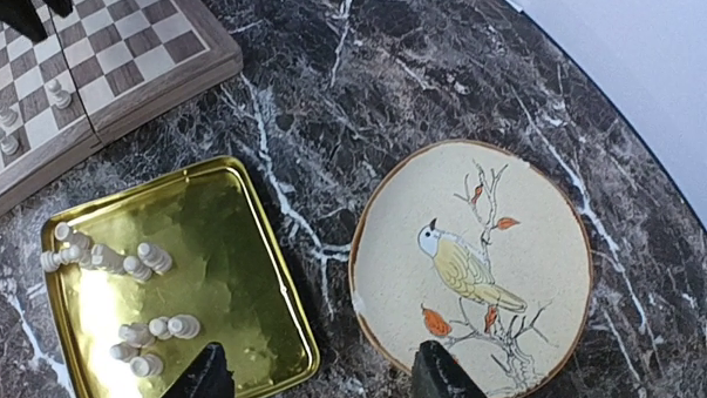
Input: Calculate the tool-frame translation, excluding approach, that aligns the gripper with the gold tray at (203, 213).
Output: 8.9 centimetres left and 7.4 centimetres down
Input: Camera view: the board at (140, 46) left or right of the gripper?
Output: left
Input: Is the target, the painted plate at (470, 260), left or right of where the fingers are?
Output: right
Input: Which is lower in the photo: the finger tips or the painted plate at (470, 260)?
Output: the finger tips
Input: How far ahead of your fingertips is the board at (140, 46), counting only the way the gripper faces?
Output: 28.0 centimetres
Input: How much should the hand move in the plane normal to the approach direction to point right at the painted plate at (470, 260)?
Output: 11.1 centimetres right and 10.2 centimetres down
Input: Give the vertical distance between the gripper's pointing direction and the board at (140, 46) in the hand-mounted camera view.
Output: 3.6 centimetres up
